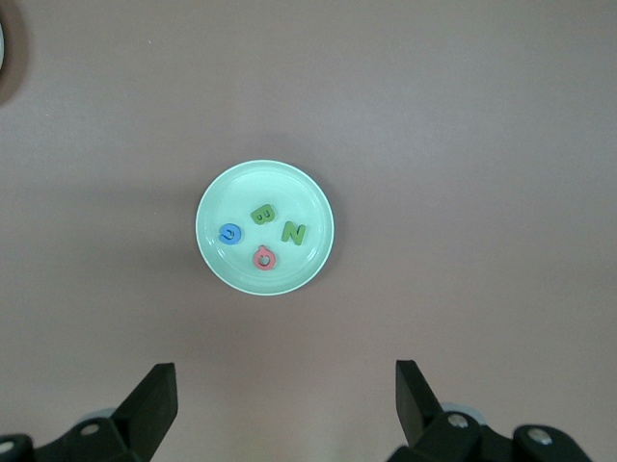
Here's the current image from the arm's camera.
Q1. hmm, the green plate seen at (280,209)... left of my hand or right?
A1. left

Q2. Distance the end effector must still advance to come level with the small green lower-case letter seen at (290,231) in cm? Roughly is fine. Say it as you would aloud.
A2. thirty-nine centimetres

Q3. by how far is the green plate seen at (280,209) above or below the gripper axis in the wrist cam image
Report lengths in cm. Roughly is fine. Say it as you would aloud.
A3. up five centimetres

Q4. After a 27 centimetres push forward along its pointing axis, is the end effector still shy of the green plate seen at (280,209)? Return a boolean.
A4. true

